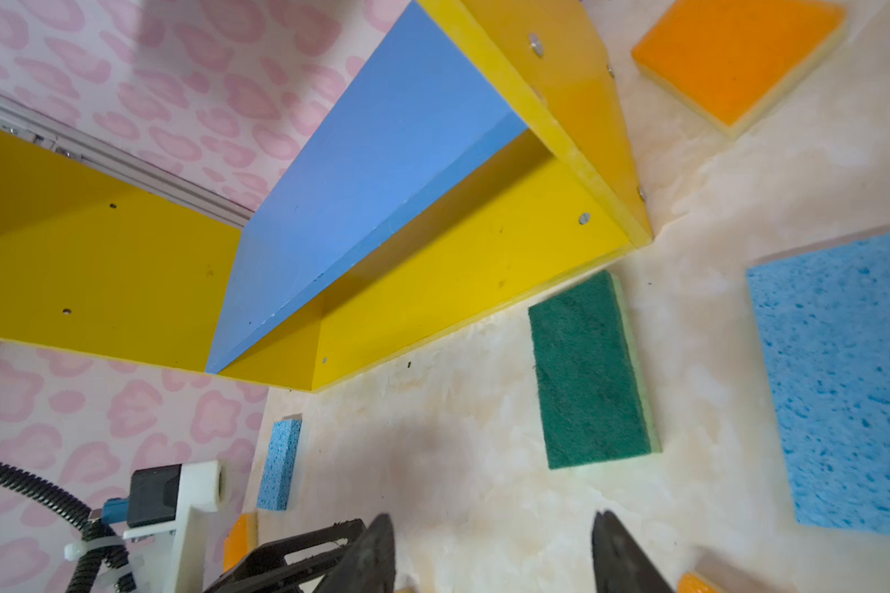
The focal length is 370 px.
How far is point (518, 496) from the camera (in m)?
0.28
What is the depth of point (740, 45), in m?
0.24
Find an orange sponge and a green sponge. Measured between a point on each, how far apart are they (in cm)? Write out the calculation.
Orange sponge: pixel (737, 42), depth ≈ 23.9 cm
Green sponge: pixel (592, 392), depth ≈ 24.4 cm
Offset in the image plane ≈ 22.9 cm
Depth offset = 24.4 - 23.9 = 0.5 cm
Distance = sqrt(offset in the image plane^2 + depth offset^2) = sqrt(22.9^2 + 0.5^2) = 22.9 cm
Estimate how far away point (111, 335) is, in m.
0.41
